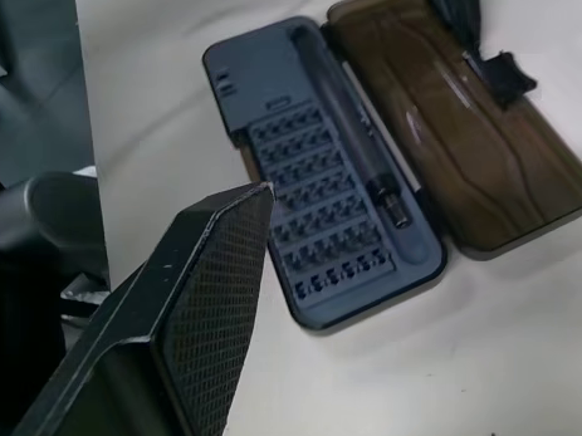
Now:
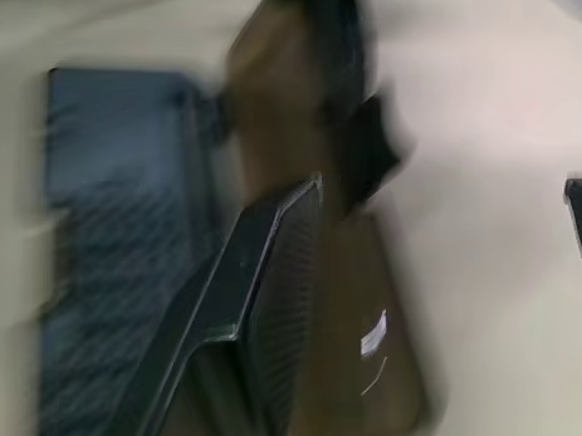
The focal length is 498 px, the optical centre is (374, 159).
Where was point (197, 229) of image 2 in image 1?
[339, 122]
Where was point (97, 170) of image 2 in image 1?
[256, 99]
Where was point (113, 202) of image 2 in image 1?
[273, 117]
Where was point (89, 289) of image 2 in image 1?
[272, 175]
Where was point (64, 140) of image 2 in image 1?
[229, 86]
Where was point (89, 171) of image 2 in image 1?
[252, 101]
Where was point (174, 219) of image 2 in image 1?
[319, 119]
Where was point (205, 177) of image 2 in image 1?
[335, 86]
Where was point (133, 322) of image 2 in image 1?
[307, 190]
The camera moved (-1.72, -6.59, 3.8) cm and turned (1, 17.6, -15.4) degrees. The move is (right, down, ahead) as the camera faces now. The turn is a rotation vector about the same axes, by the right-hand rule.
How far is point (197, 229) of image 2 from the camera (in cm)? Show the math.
Same point in image 1: (339, 122)
Lens distortion: small
Corrected for the turn = (339, 122) rotated by (-1, -17.6, 15.4) degrees = (190, 98)
Disparity in y = 98 − 229 = -131 px
Pixels from centre = 98 − 159 = -61 px
Depth = (focal length × move down − pixels from centre × move ahead) / disparity = (498 × (-6.59) − (-61) × 3.8) / (-131) = (-3281.82 − (-231.8)) / (-131) = -3050.02 / (-131) = 23.3 cm
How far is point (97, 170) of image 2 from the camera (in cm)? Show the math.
Same point in image 1: (256, 99)
Lens distortion: small
Corrected for the turn = (256, 99) rotated by (-1, -17.6, 15.4) degrees = (101, 46)
Disparity in y = 46 − 170 = -124 px
Pixels from centre = 46 − 159 = -113 px
Depth = (focal length × move down − pixels from centre × move ahead) / disparity = (498 × (-6.59) − (-113) × 3.8) / (-124) = (-3281.82 − (-429.4)) / (-124) = -2852.42 / (-124) = 23.0 cm
